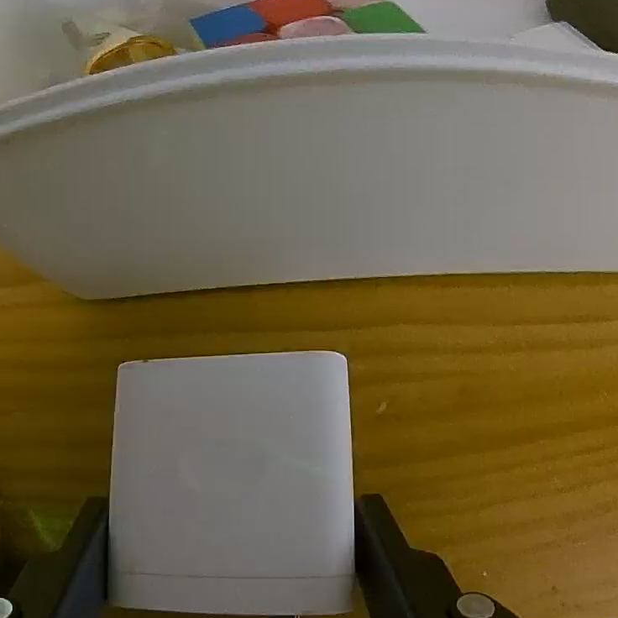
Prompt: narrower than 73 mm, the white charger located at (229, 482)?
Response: Yep

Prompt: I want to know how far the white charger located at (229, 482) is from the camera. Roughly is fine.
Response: Approx. 102 mm

